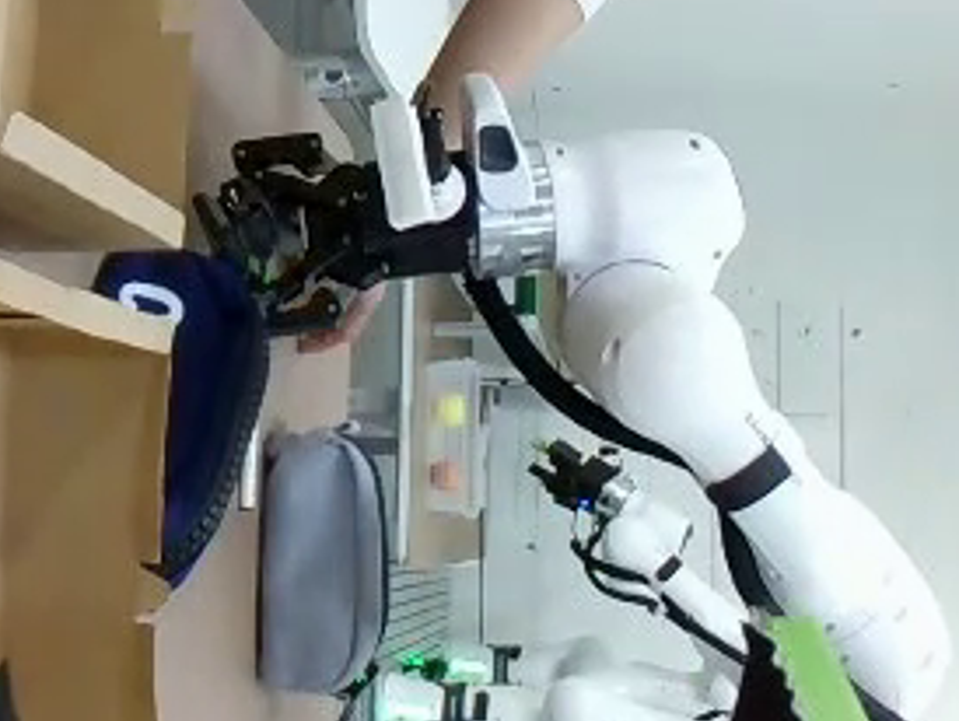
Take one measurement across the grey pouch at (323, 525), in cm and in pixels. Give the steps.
Actual span ≈ 20.8 cm
Edges: (323, 432), (323, 691)
Apparent span = 691 − 432 = 259 px
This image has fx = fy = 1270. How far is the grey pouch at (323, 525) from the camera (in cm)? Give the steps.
Distance from the camera = focal length × actual span / apparent span = 1270 × 20.8 / 259 = 102.0 cm
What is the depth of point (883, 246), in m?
3.405
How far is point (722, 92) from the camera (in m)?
3.526
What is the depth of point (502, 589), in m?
3.127
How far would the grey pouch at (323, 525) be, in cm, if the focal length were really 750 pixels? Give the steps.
Distance from the camera = focal length × actual span / apparent span = 750 × 20.8 / 259 = 60.2 cm
